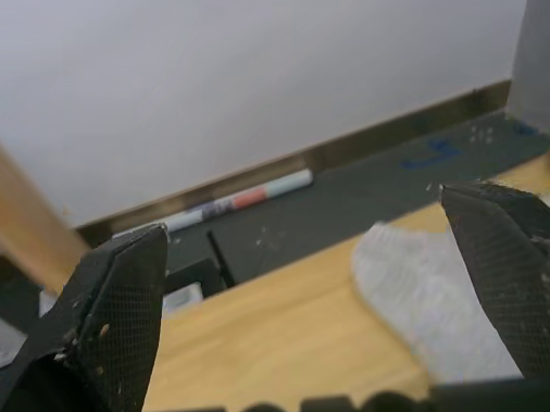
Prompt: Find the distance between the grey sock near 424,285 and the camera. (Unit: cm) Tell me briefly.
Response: Maybe 27.3 cm.

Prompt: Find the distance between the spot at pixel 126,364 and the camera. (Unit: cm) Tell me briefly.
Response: Maybe 7.5 cm.

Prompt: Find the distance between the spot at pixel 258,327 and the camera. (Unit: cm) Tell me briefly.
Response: Maybe 28.0 cm.

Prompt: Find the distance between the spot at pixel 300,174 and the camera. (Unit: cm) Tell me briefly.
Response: Maybe 116.1 cm.

